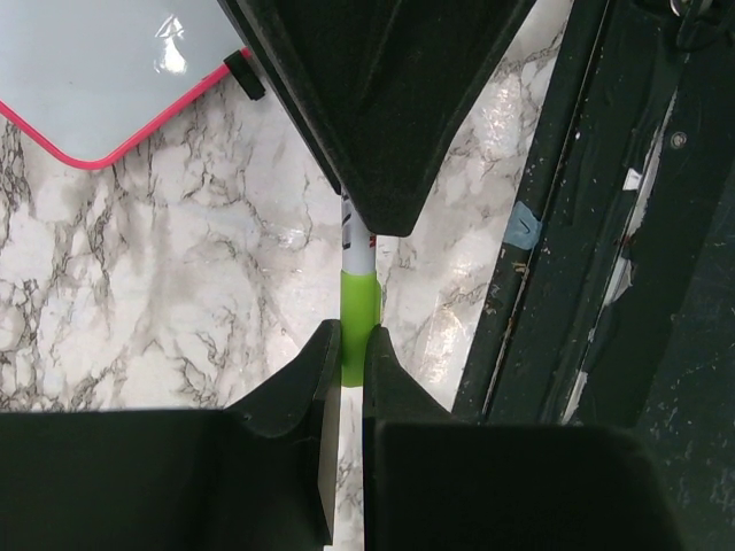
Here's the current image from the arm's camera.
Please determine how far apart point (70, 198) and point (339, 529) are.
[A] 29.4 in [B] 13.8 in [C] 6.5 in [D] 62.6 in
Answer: B
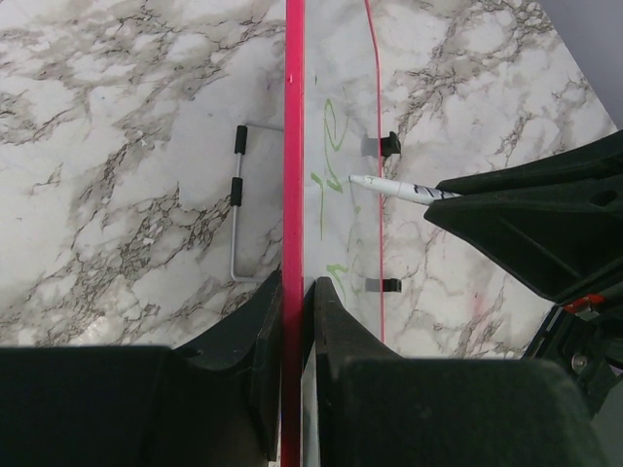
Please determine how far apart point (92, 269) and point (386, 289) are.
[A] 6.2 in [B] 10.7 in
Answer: B
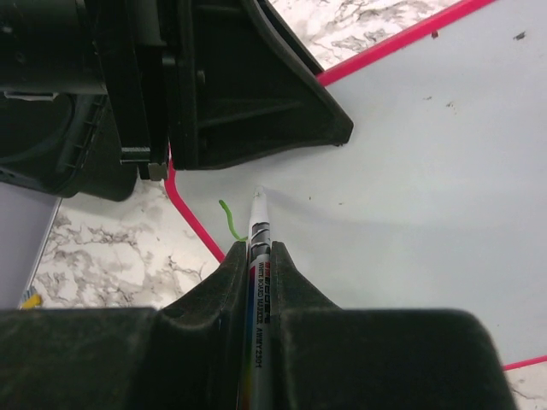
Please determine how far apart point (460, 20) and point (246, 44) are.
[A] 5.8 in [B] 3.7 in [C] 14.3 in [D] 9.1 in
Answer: B
